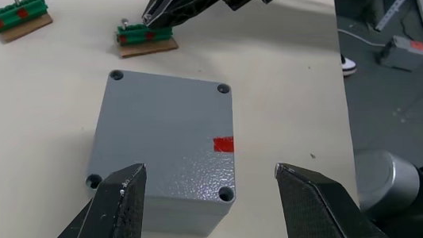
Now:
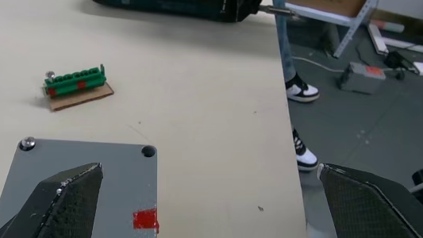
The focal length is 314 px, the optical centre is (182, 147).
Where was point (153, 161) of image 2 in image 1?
[228, 97]
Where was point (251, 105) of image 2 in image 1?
[306, 62]
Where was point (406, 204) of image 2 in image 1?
on the gripper
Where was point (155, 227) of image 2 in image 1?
[233, 152]
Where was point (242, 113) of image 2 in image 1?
[296, 68]
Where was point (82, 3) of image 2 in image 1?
out of view
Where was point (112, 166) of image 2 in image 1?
[192, 99]
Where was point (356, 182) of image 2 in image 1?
on the gripper
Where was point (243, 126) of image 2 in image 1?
[297, 81]
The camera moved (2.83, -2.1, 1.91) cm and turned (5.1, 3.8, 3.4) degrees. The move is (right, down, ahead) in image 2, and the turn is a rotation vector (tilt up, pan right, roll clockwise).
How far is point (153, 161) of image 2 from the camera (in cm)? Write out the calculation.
In image 1: (228, 97)
Lens distortion: small
Without the rotation = (228, 97) rotated by (-5.1, -3.8, -3.4) degrees = (204, 124)
Parallax in x = 204 - 153 = 51 px
Pixels from centre = 204 - 182 = 22 px
Depth = (focal length * move right - pixels from centre * move ahead) / parallax = (314 * 2.83 - 22 * 1.91) / 51 = (888.62 - 42.02) / 51 = 846.6 / 51 = 16.6 cm
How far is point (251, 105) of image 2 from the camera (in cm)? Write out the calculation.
In image 1: (306, 62)
Lens distortion: small
Without the rotation = (306, 62) rotated by (-5.1, -3.8, -3.4) degrees = (276, 87)
Parallax in x = 276 - 251 = 25 px
Pixels from centre = 276 - 182 = 94 px
Depth = (focal length * move right - pixels from centre * move ahead) / parallax = (314 * 2.83 - 94 * 1.91) / 25 = (888.62 - 179.54) / 25 = 709.08 / 25 = 28.4 cm
